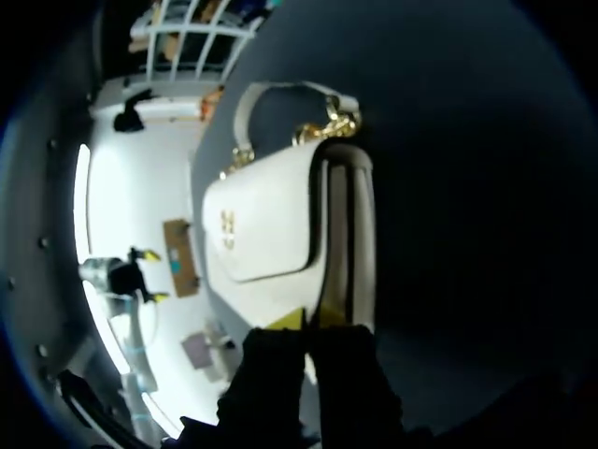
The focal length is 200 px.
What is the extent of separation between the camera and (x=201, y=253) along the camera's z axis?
75.4 cm

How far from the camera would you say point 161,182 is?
6.479ft

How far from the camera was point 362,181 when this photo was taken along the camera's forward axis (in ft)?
0.327

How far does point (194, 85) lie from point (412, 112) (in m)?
3.729

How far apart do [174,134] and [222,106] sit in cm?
270.8

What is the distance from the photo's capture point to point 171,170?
207.5 centimetres

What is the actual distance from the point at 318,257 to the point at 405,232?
46 mm

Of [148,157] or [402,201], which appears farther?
[148,157]

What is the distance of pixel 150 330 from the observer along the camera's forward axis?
1.523 meters

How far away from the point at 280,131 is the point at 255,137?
5.7 centimetres

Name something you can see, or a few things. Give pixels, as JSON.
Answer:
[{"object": "bag", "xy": [270, 219]}]

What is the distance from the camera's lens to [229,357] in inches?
90.14

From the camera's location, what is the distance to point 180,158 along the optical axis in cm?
216.3

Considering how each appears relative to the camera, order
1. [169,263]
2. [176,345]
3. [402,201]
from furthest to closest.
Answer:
[176,345], [169,263], [402,201]

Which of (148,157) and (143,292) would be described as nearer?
(143,292)

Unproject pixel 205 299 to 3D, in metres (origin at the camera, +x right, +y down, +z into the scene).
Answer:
(-1.363, 0.893, 2.281)

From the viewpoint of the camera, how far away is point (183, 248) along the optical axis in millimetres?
1869

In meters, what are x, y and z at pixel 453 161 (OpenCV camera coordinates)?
(0.063, -0.031, 0.065)
